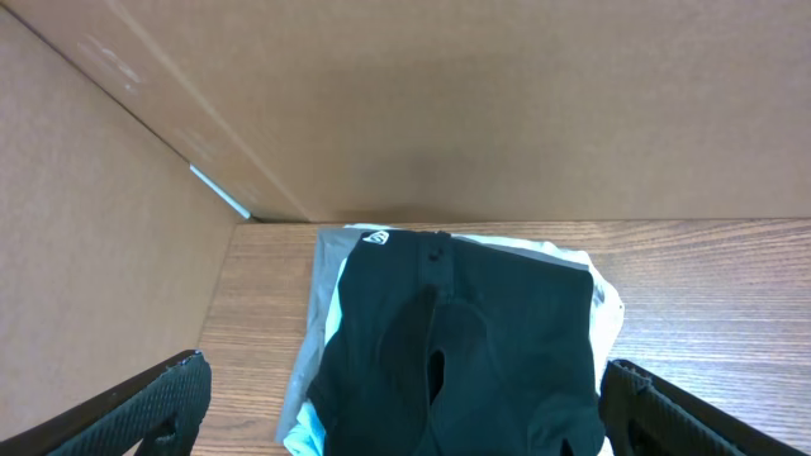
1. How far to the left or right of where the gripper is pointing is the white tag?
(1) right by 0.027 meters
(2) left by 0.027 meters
2
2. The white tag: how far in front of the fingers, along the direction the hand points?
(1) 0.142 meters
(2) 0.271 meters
2
